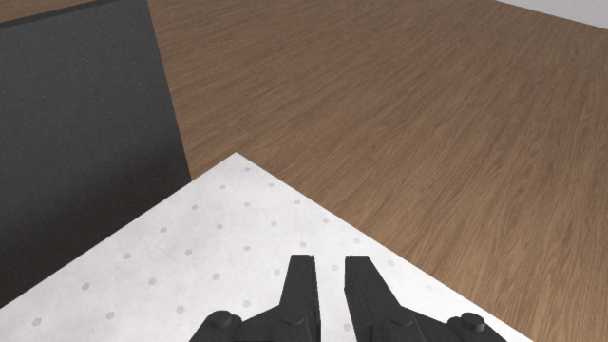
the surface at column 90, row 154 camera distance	0.54 meters
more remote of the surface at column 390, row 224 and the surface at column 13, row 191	the surface at column 390, row 224
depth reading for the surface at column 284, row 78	2.27 meters
